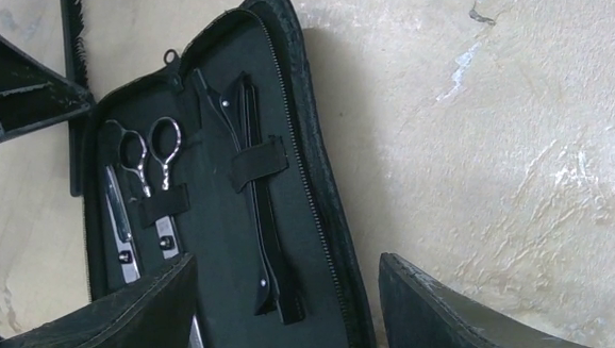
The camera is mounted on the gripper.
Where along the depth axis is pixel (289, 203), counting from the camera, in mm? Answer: It's about 214 mm away.
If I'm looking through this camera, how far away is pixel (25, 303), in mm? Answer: Around 347 mm.
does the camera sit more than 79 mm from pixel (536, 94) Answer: yes
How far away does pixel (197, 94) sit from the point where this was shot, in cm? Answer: Pixel (197, 94) sits about 26.6 cm away.
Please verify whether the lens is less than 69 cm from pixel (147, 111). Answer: yes
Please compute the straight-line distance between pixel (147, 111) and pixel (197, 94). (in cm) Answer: I'd say 4.4 cm.
